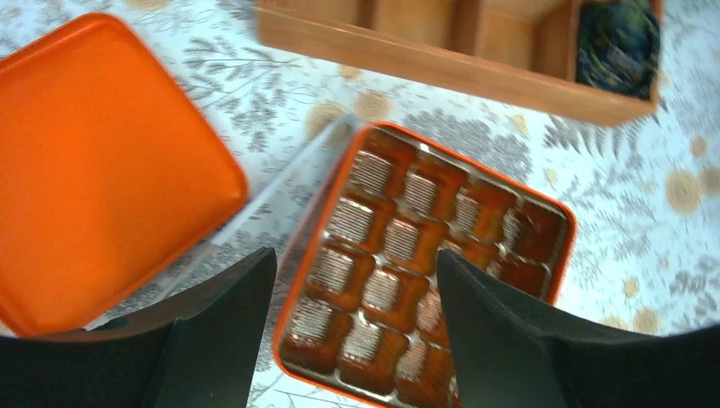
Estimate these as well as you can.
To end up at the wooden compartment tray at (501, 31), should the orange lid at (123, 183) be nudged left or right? right
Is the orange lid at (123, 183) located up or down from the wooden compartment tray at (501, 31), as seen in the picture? down
